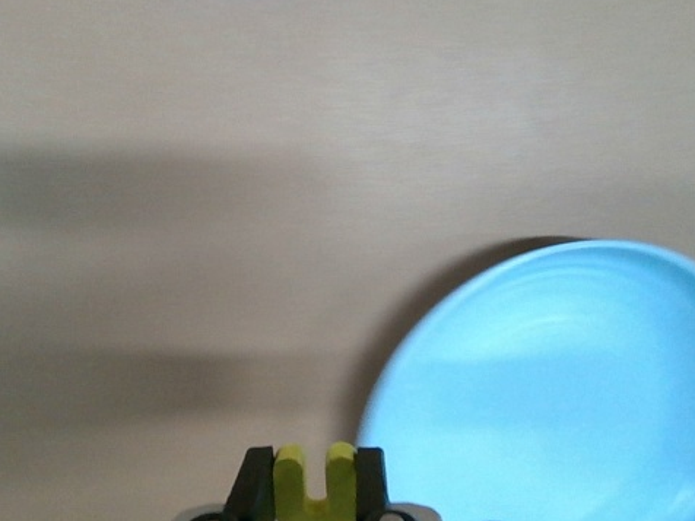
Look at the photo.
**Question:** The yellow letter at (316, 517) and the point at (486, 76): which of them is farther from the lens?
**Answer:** point at (486, 76)

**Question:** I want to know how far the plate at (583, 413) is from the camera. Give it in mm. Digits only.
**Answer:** 269

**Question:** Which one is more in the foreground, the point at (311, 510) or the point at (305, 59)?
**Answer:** point at (311, 510)

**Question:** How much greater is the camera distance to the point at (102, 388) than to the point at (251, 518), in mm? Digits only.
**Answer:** 115

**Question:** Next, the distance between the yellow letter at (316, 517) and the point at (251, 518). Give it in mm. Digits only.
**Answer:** 28

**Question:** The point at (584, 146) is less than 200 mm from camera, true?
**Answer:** No

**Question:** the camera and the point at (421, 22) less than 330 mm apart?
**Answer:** Yes

